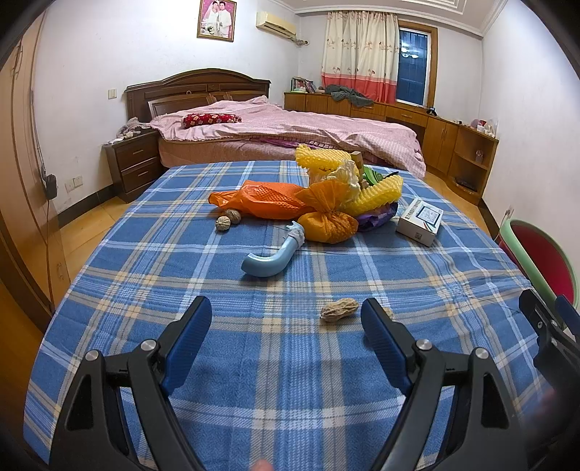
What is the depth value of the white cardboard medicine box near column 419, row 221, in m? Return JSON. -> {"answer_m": 0.233}
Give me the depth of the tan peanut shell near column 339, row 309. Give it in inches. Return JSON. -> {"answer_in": 5.8}
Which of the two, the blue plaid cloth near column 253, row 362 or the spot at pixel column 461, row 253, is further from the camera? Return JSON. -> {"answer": "spot at pixel column 461, row 253"}
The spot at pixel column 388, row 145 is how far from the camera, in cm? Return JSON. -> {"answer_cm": 79.6}
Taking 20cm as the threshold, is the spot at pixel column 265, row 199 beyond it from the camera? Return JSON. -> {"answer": true}
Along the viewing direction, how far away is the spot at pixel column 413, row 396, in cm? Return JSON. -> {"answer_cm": 4.6}
